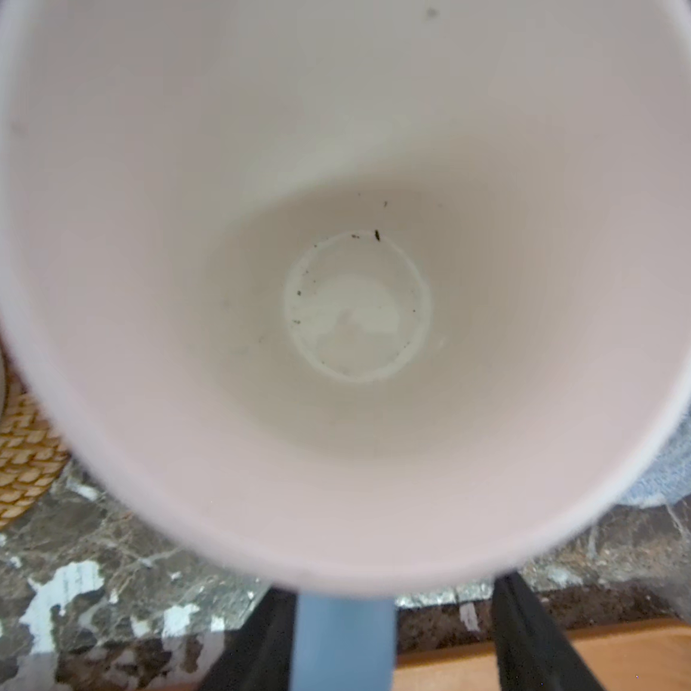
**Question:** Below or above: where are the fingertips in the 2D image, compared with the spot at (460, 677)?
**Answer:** above

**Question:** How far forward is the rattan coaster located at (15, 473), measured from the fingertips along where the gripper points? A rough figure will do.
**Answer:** roughly 4 centimetres

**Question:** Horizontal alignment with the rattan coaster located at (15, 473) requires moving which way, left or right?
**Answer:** left

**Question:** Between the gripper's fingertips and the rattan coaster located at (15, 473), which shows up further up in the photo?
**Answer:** the rattan coaster located at (15, 473)

